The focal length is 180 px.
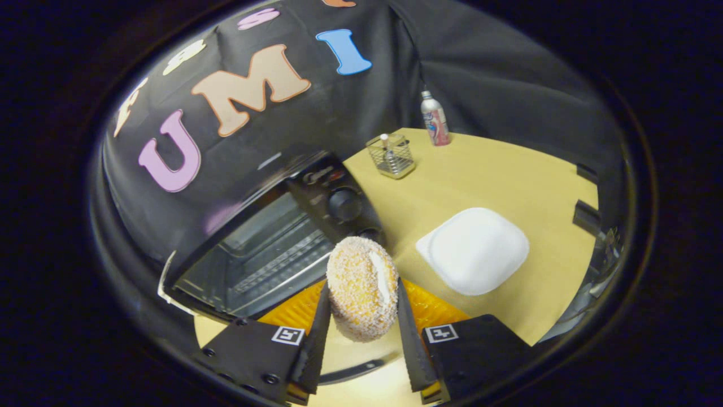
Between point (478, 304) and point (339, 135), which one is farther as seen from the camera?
point (339, 135)

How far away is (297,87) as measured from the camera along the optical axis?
461 millimetres

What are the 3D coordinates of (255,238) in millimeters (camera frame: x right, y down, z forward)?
(-237, 68, 341)

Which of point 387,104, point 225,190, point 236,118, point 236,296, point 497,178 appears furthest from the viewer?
point 387,104

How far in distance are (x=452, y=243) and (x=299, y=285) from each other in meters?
0.232

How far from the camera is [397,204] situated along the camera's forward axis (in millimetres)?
360

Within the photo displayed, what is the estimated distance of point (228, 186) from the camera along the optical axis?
0.518 metres

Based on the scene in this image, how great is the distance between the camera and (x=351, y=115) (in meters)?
0.611

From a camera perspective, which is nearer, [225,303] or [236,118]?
[225,303]

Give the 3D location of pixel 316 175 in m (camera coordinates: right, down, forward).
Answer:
(-0.045, -0.036, 0.158)

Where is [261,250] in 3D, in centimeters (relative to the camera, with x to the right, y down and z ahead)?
(-21.3, 9.3, 32.9)

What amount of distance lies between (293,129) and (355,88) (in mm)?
295

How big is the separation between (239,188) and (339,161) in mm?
573

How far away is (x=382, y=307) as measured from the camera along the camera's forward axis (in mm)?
102

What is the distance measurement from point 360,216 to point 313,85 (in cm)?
60.8

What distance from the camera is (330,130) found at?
1.997ft

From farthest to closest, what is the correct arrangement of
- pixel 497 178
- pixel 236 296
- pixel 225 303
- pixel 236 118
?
pixel 236 118 → pixel 497 178 → pixel 236 296 → pixel 225 303

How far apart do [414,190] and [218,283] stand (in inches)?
17.14

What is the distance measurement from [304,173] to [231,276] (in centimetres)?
30.2

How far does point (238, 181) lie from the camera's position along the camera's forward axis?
532mm

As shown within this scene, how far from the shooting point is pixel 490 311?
15.4 cm

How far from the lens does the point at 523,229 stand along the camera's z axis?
8.39 inches

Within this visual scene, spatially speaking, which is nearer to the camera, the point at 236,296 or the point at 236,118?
the point at 236,296
